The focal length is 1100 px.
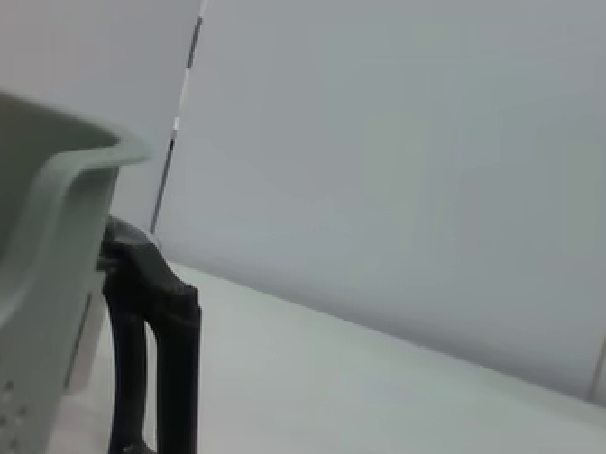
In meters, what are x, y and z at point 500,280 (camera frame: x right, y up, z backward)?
(0.157, -0.042, -0.865)

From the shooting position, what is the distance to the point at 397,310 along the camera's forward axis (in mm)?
891

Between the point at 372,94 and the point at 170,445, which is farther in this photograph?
the point at 372,94

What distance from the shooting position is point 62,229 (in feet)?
0.91

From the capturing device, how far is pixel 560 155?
83.9cm

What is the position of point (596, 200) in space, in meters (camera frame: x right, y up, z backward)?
(0.225, 0.020, -0.838)

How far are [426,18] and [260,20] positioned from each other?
132 millimetres

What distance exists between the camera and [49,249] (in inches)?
10.69

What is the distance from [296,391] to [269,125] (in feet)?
0.89

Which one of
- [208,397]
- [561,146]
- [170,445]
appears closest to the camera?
[170,445]

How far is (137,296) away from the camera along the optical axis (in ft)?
1.57

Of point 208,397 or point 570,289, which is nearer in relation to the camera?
point 208,397

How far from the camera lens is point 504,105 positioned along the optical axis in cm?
84.3

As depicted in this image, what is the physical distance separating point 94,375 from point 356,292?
12.38 inches

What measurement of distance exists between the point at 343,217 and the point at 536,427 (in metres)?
0.24

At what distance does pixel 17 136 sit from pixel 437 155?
551 mm

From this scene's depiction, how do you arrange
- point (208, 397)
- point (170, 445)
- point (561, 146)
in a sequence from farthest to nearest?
point (561, 146) → point (208, 397) → point (170, 445)

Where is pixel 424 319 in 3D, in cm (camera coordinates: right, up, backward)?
(9.9, -7.6, -88.6)

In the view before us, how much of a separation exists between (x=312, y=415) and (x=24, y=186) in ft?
1.15

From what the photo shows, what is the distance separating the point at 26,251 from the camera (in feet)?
0.85

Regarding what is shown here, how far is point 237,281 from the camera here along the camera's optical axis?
0.92 meters

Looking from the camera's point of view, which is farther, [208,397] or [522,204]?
[522,204]

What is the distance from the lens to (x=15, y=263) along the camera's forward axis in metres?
0.26
